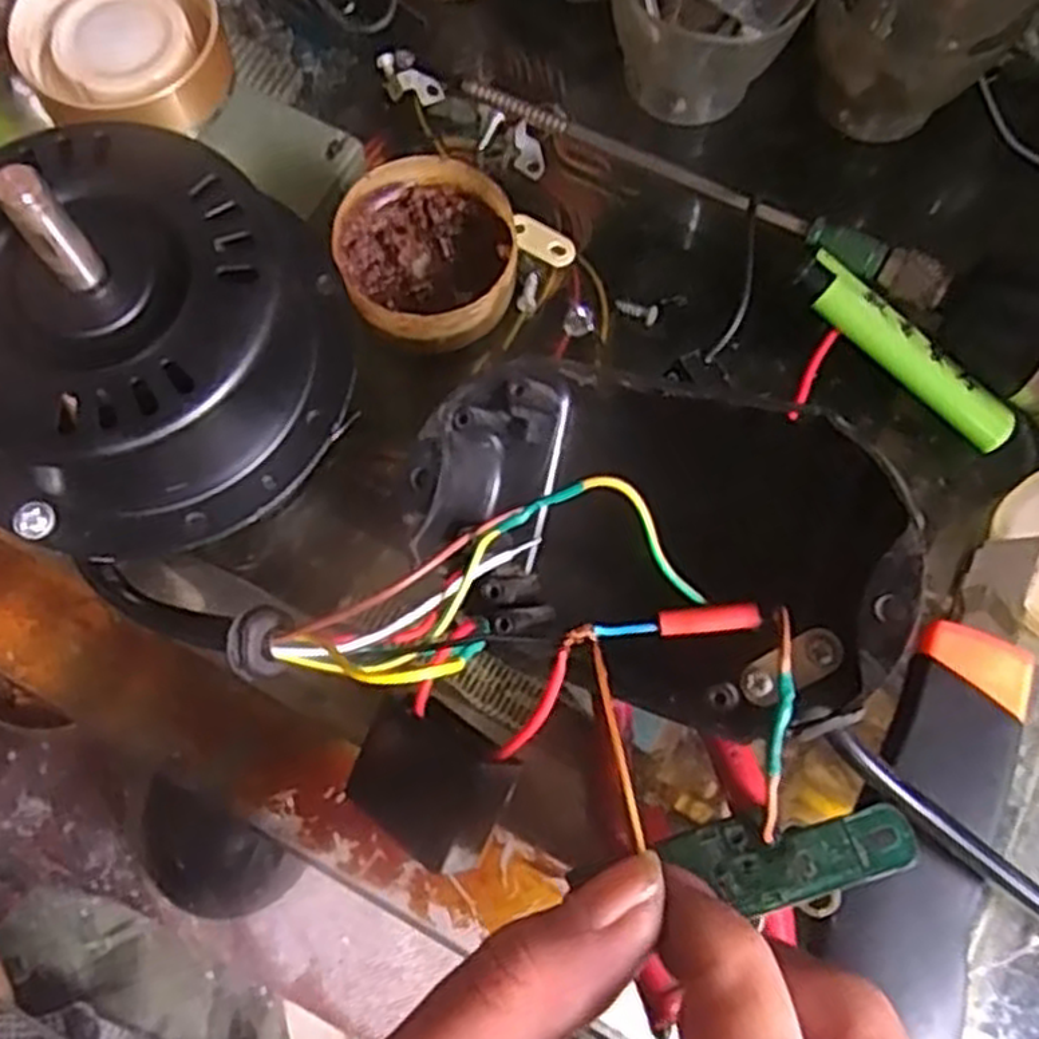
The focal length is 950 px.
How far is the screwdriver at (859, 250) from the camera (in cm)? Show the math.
Edge pixels: (474, 82), (939, 305)
Physical span across the view ~ 16.1 cm
Span in the image = sqrt((939 - 474)**2 + (305 - 82)**2) = 516 px
Distance = focal length * physical span / span in the image = 950 * 16.1 / 516 = 29.6 cm
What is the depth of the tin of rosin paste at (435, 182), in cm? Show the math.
Edge pixels: (431, 154), (431, 349)
Physical span across the view ~ 6.0 cm
Span in the image = 349 - 154 = 195 px
Distance = focal length * physical span / span in the image = 950 * 6.0 / 195 = 29.2 cm
